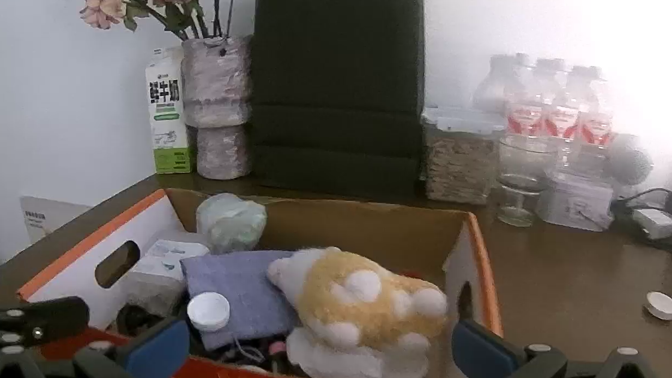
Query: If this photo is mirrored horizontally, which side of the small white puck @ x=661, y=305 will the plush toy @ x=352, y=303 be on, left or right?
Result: right
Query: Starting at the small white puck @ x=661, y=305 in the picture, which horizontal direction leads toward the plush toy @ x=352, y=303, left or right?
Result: left
